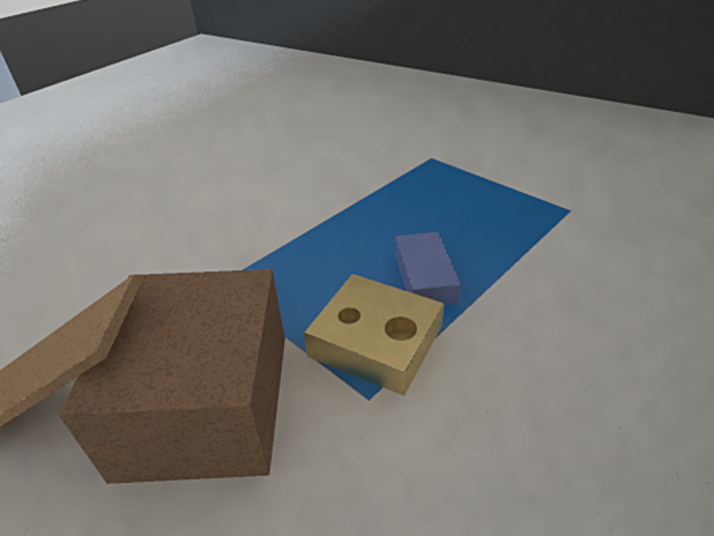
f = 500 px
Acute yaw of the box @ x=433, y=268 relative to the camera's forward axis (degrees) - 6°
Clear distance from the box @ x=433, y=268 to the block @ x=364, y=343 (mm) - 9 millimeters
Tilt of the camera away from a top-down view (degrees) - 50°
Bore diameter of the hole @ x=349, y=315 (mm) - 19 millimeters
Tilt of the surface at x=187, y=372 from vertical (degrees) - 90°
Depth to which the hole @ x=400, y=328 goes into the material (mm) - 15 millimeters
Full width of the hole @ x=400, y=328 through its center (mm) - 27 millimeters
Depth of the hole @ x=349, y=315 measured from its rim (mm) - 13 millimeters
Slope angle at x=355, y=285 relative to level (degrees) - 0°
